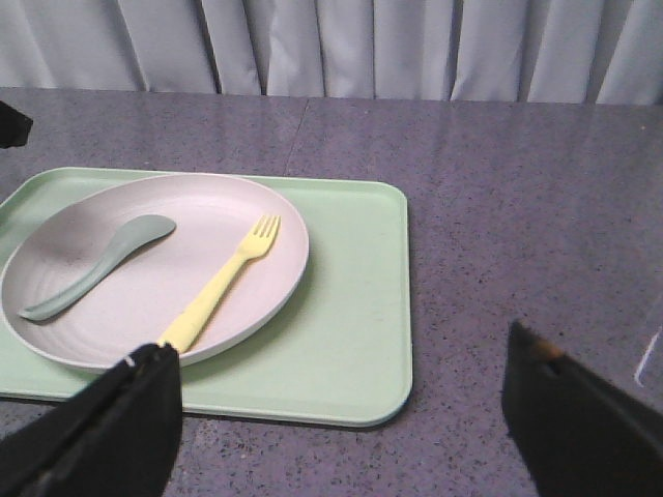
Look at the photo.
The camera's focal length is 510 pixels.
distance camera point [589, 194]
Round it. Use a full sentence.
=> The camera sees point [589, 194] at a depth of 51 cm.
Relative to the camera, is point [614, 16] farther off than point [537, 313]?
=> yes
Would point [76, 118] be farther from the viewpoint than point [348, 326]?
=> yes
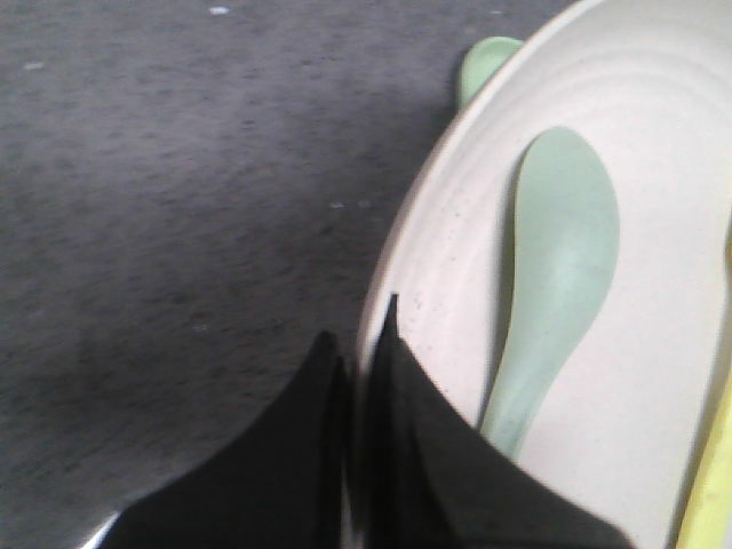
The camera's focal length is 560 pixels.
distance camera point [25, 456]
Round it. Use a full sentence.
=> The camera sees point [25, 456] at a depth of 20 cm.
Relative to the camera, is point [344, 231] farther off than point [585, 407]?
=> yes
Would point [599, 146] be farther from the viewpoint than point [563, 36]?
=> yes
